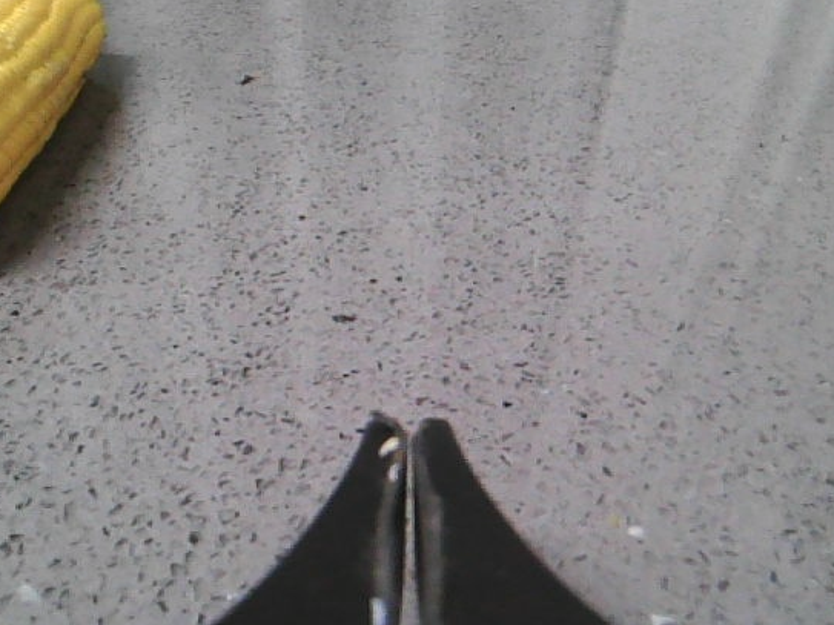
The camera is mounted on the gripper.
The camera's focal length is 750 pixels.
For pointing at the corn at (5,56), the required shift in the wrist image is up.
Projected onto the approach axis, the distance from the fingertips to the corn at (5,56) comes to 5.6 inches.
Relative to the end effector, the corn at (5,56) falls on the left.
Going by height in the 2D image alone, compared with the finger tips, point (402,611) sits lower.
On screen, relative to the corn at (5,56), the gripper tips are lower.
